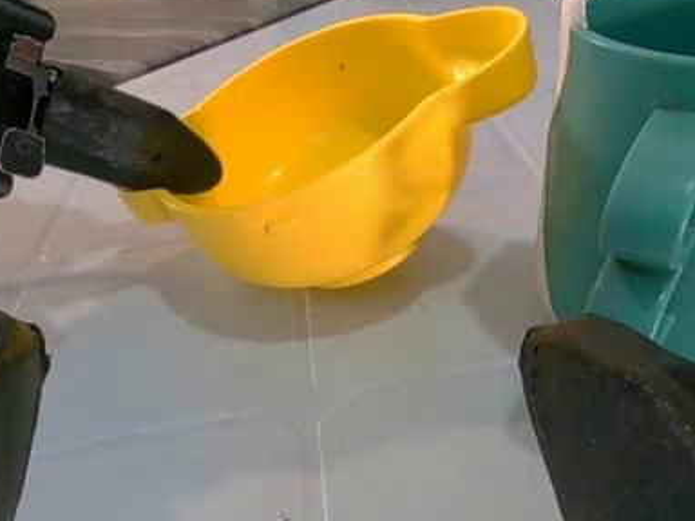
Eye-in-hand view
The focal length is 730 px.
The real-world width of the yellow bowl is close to 4 in.
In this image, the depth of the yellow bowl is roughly 12 in.
